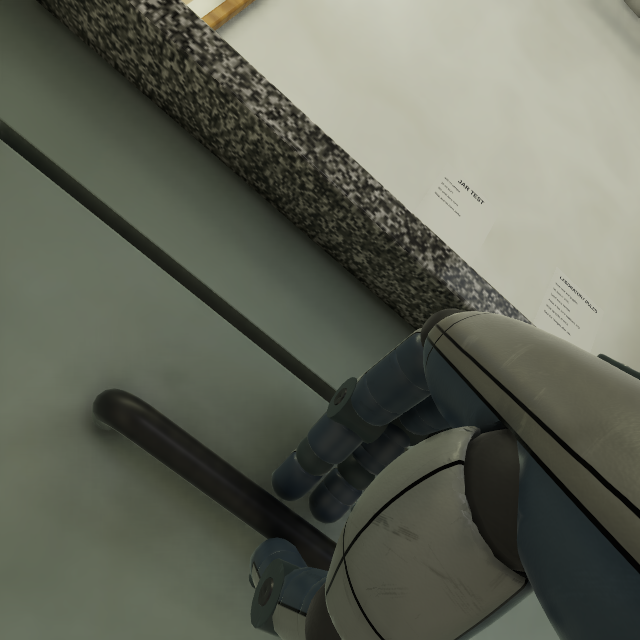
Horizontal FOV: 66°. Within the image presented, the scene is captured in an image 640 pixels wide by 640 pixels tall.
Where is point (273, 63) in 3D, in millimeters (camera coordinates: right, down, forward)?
(-115, -633, 1219)

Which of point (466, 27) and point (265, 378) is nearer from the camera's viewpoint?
point (265, 378)

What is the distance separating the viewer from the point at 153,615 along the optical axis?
0.572 ft

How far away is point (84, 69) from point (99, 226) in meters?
0.075

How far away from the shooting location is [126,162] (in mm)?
215

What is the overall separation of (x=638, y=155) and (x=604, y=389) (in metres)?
2.160

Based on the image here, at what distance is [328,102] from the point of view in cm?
125.9

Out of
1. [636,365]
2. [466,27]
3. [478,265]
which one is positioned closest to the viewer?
[478,265]

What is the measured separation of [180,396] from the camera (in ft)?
0.650

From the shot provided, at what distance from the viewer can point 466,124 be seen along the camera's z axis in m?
1.459

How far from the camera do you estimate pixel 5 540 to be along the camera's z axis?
0.163 meters

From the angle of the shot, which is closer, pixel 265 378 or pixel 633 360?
pixel 265 378

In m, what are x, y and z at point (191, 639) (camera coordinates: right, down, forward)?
(-0.046, 0.115, 0.177)

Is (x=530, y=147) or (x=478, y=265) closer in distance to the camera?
(x=478, y=265)

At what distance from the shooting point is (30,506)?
168mm

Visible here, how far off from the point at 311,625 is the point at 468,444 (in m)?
0.050

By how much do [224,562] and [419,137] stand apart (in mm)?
1352

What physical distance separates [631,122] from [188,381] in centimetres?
219.5

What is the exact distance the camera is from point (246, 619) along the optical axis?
18.6cm

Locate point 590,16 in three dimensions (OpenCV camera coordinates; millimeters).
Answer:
(1063, -1192, 1941)

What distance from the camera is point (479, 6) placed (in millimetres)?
1647

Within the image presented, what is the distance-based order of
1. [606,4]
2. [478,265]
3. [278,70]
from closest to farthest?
1. [278,70]
2. [478,265]
3. [606,4]

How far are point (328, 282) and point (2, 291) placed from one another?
0.443 feet
